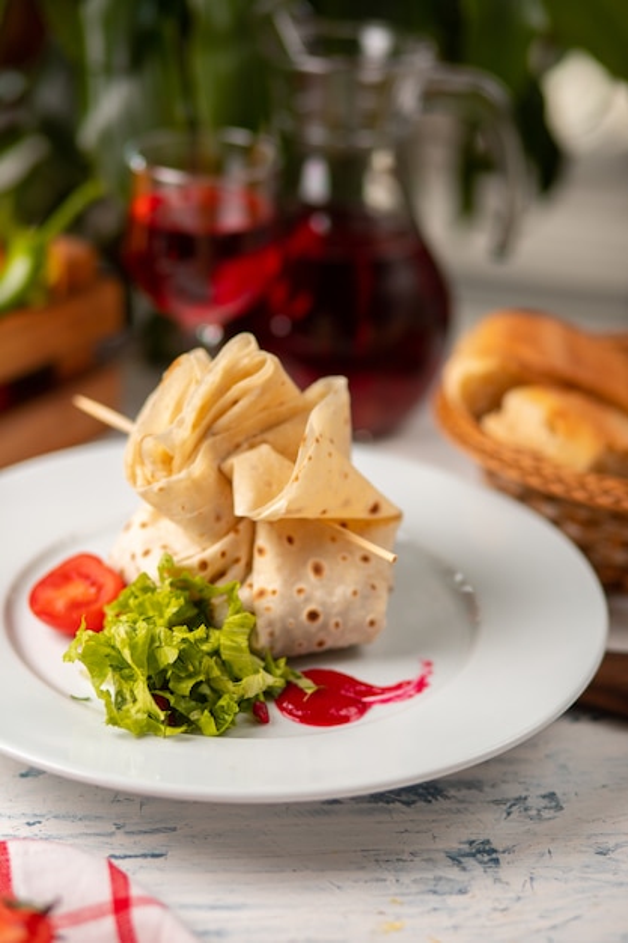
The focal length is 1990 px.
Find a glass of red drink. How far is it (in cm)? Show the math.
Location: (202, 225)
Opposite edges: (202, 131), (202, 342)
Size in the image = 342 - 131 = 211 px
Real size ~ 10.8 cm
Depth = focal length * real size / size in the image = 1990 * 10.8 / 211 = 101.9 cm
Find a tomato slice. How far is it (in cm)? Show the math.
Location: (76, 594)
Opposite edges: (33, 613), (118, 573)
Size in the image = sqrt((118 - 33)**2 + (613 - 573)**2) = 94 px
Real size ~ 3.8 cm
Depth = focal length * real size / size in the image = 1990 * 3.8 / 94 = 80.4 cm
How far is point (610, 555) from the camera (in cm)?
90.7
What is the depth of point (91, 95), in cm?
110.5
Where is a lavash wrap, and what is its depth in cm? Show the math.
Location: (261, 499)
Opposite edges: (167, 369), (366, 640)
Size in the image = sqrt((366 - 167)**2 + (640 - 369)**2) = 336 px
Real size ~ 13.4 cm
Depth = focal length * real size / size in the image = 1990 * 13.4 / 336 = 79.4 cm
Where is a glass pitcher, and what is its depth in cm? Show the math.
Location: (365, 211)
Opposite edges: (359, 434), (371, 24)
Size in the image = sqrt((371 - 359)**2 + (434 - 24)**2) = 410 px
Real size ~ 21.2 cm
Depth = focal length * real size / size in the image = 1990 * 21.2 / 410 = 102.9 cm
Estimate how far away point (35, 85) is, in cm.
121.3
